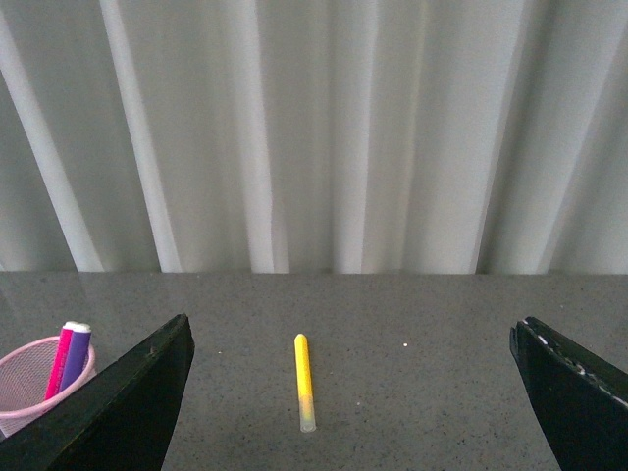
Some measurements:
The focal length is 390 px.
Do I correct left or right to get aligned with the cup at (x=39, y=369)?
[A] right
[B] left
[B] left
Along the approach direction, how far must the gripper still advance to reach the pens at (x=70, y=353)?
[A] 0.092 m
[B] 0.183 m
[B] 0.183 m
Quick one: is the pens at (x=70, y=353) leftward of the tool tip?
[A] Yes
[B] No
[A] Yes
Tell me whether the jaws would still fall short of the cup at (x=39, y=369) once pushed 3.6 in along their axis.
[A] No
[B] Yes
[B] Yes
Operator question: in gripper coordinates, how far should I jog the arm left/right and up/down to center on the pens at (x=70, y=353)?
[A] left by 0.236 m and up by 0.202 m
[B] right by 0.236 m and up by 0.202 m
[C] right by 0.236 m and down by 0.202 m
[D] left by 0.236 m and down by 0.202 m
[D] left by 0.236 m and down by 0.202 m
